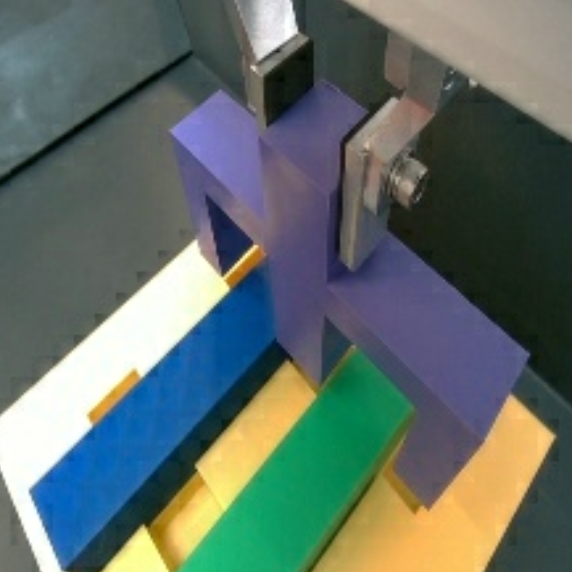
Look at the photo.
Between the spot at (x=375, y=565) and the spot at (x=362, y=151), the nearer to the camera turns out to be the spot at (x=362, y=151).
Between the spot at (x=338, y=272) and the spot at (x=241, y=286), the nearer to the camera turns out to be the spot at (x=338, y=272).
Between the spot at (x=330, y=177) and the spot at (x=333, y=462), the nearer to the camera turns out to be the spot at (x=330, y=177).
